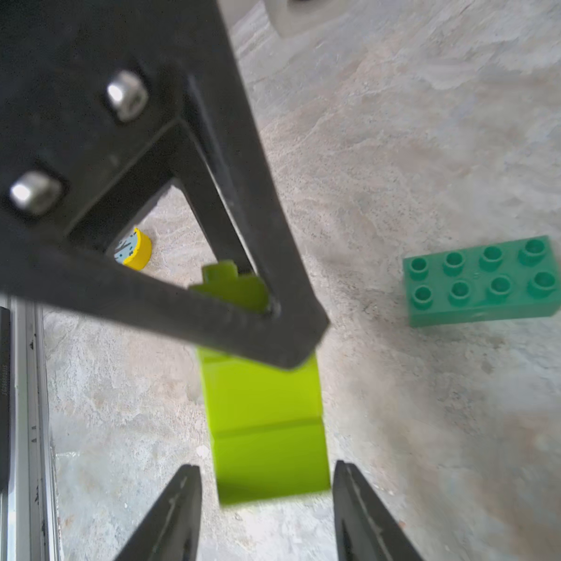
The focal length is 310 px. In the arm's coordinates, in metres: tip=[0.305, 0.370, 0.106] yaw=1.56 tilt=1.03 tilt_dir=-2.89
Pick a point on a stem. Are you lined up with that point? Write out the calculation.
Stem: pixel (268, 413)
Spot straight below the gripper: (266, 476)
Gap right in the picture ~ 0.008 m
Gap up in the picture ~ 0.014 m
Picture right, in the arm's axes = (cos(yaw), sin(yaw)) = (cos(1.56), sin(1.56)) = (0.011, 1.000)
Picture up, in the arm's axes = (-sin(yaw), cos(yaw)) = (-1.000, 0.011)
Move = gap right * picture right + gap up * picture up = 0.008 * (0.011, 1.000) + 0.014 * (-1.000, 0.011) = (-0.014, 0.008) m
Target = tip + move = (0.305, 0.370) + (-0.014, 0.008) = (0.291, 0.378) m
Distance to move = sqrt((-0.014)**2 + 0.008**2) = 0.016 m
Lined up (within 0.02 m)? 0.016 < 0.02, so yes
